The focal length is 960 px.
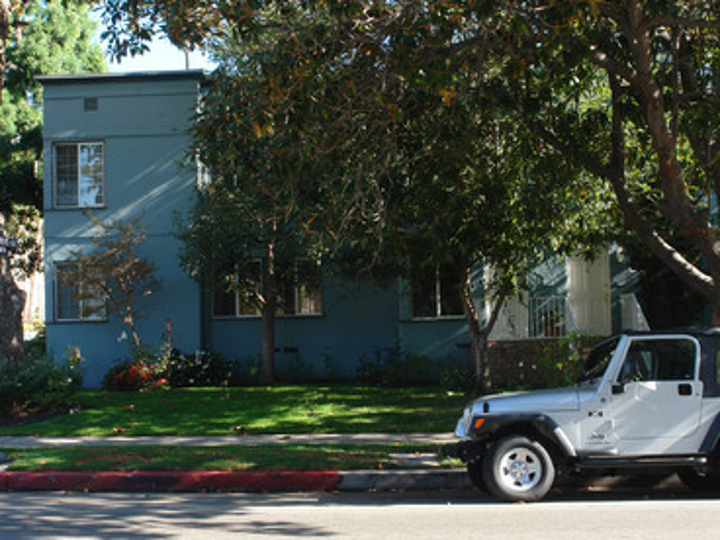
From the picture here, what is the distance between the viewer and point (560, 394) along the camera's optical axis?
1003 cm

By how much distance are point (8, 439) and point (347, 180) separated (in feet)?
24.2

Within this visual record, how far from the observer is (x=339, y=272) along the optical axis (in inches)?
827

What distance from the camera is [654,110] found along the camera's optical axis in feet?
39.1

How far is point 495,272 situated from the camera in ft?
62.0

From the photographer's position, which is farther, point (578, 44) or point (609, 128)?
point (609, 128)

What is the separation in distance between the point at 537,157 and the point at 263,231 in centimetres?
773

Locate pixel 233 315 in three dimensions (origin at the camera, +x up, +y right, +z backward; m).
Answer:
(-1.20, -3.30, -25.18)

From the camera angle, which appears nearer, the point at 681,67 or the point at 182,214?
the point at 681,67

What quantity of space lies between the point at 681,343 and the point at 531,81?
4.31 m

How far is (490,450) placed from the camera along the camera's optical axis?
10.0 meters

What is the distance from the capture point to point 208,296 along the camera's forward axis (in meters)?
24.9

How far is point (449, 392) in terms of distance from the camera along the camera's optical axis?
2040 cm

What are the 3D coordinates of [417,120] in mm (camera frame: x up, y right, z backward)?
(2027, 780, -13029)

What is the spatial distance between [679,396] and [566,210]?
21.6 feet

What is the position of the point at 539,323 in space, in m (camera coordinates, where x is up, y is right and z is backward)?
(-1.24, 4.14, -22.44)

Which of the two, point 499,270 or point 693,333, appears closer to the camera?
point 693,333

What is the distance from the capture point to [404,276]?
21.3 m

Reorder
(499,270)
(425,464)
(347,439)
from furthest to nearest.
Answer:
(499,270), (347,439), (425,464)

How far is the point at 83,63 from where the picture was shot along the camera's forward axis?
1204 inches

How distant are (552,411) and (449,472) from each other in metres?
2.19

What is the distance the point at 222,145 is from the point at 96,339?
538 inches

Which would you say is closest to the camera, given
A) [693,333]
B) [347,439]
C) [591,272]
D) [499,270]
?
[693,333]
